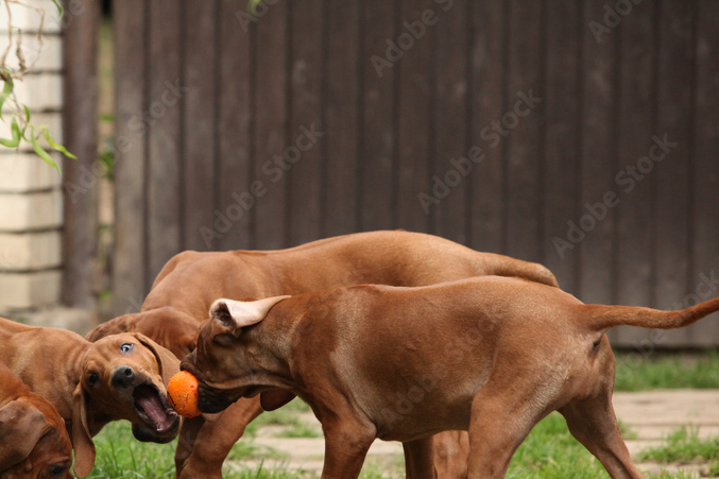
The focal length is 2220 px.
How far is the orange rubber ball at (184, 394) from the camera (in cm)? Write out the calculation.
Endpoints: (184, 370), (189, 418)
Physical size ~ 19.7 cm
Size in the image = sqrt((189 - 184)**2 + (418 - 370)**2) = 48 px
Distance from the camera = focal length * physical size / size in the image = 2220 * 19.7 / 48 = 911.1 cm
